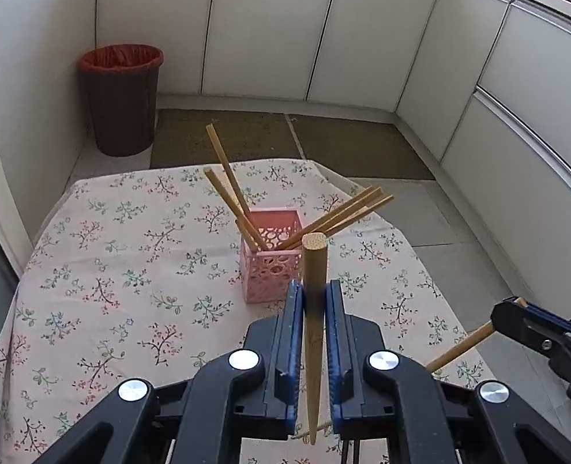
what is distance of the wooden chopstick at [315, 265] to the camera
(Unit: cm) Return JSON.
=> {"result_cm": 11.1}
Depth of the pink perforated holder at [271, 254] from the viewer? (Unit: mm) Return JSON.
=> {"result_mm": 391}
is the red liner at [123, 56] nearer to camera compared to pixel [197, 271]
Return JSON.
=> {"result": false}
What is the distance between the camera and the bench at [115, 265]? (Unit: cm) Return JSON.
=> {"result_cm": 45.6}
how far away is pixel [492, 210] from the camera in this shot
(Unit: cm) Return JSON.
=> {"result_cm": 92.9}
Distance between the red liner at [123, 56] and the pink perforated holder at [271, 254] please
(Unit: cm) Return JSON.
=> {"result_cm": 97.1}
